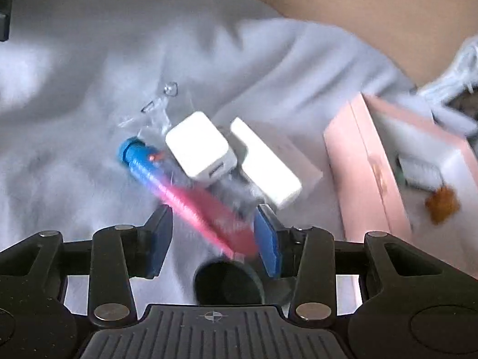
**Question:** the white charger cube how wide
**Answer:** 3.5 cm

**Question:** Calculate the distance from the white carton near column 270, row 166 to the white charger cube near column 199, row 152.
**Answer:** 4.9 cm

